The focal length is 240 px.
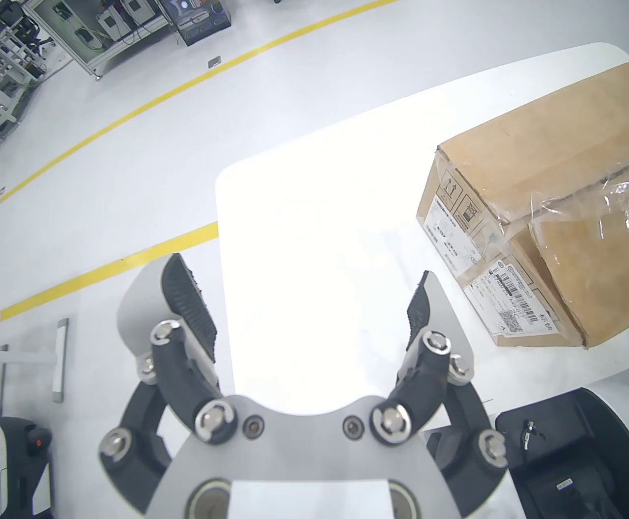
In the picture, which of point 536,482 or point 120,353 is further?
point 120,353

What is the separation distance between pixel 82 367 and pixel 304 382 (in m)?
1.556

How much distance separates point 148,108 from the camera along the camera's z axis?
73.32 inches

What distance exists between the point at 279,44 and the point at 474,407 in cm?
241.4

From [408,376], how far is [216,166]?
5.386 feet

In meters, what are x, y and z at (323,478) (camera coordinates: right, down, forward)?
(0.004, 0.051, 0.053)

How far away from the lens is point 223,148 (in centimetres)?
150.0

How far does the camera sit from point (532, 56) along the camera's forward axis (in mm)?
1164

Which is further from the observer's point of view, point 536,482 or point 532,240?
point 536,482

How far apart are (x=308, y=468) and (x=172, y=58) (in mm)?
3074

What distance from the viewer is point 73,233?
1.583 meters

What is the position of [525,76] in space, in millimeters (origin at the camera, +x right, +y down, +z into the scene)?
(464, -393, 439)

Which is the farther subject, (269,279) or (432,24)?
(432,24)

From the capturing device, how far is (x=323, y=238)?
0.443 meters

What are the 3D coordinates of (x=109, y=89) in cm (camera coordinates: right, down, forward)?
(-196.5, -173.6, 215.9)

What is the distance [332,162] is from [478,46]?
5.504 ft

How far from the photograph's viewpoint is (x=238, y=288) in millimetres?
454

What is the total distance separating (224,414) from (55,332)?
203.5 centimetres

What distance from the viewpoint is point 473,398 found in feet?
0.256

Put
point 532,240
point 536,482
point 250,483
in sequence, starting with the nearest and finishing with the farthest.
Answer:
1. point 250,483
2. point 532,240
3. point 536,482

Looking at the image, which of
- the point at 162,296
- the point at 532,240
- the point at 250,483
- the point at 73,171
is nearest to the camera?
the point at 250,483

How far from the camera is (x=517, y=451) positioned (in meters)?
0.534

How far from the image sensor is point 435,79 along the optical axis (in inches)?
50.32
